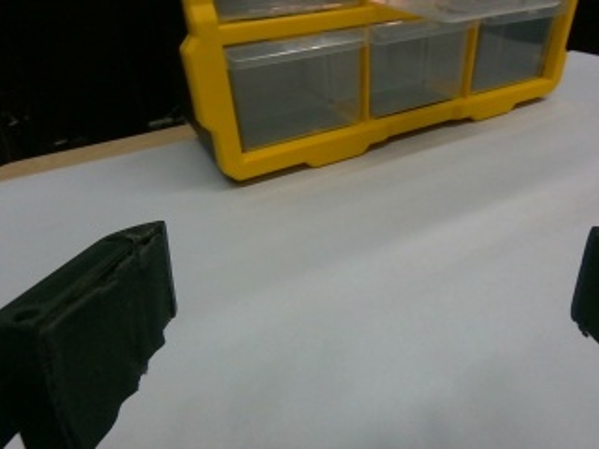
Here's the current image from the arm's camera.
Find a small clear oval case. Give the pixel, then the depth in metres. Not in the image.
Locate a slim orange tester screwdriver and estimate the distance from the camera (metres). Slim orange tester screwdriver not found.
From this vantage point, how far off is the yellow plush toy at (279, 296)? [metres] Not in the image.
